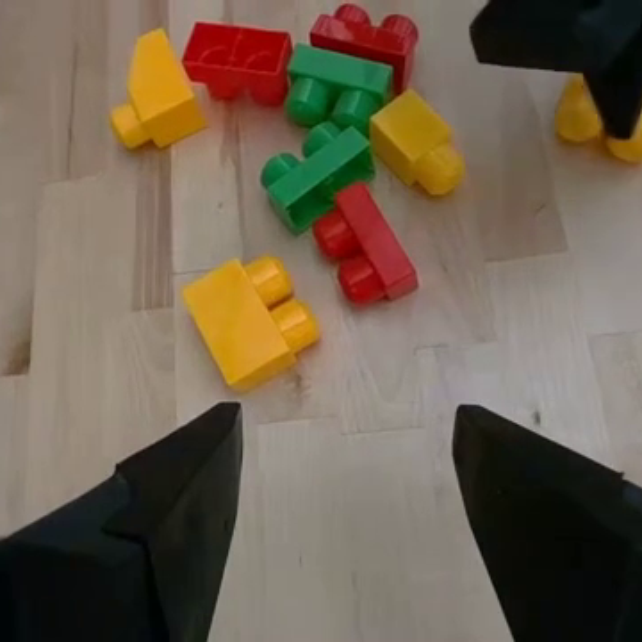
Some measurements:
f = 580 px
Prompt: Need to align with the yellow block @ column 411, row 134: what's my horizontal and vertical correction (inches)? Roughly is fine.
Response: Move 2 inches right and 2 inches up.

Prompt: Robot: what's my move to the long green block @ column 304, row 184 in my own frame, on all axes (inches)? Roughly is fine.
Response: Head 0 inches left, 1 inch up and 9 inches forward.

Prompt: How far forward is the red block @ column 355, row 238, measured from the fingertips along where the gripper points (inches)? Roughly is fine.
Response: 9 inches or so.

Prompt: Where along the depth axis is the yellow block @ column 411, row 134, counting from the camera (inches)? Roughly is fine.
Response: 13 inches from the camera.

